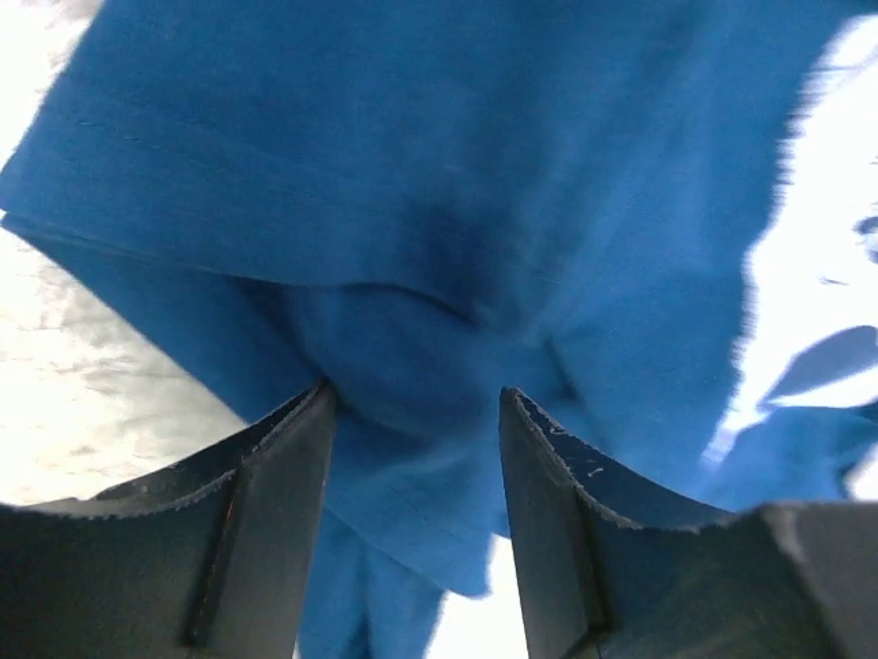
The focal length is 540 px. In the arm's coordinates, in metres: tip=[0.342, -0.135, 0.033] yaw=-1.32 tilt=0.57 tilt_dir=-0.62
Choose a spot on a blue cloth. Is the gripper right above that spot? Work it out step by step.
Blue cloth: pixel (431, 205)
Spot straight below the gripper: (415, 396)
Error right in the picture ≈ 0.010 m
Error up in the picture ≈ 0.049 m
Picture right, in the arm's axes = (cos(yaw), sin(yaw)) = (cos(-1.32), sin(-1.32)) = (0.248, -0.969)
Picture up, in the arm's axes = (-sin(yaw), cos(yaw)) = (0.969, 0.248)
Move = error right × picture right + error up × picture up = 0.010 × (0.248, -0.969) + 0.049 × (0.969, 0.248) = (0.050, 0.002) m
Goal = tip + move = (0.342, -0.135) + (0.050, 0.002) = (0.392, -0.133) m
Length of the move = √(0.050² + 0.002²) = 0.050 m
Lined up (within 0.02 m)? 0.050 ≥ 0.02, so no
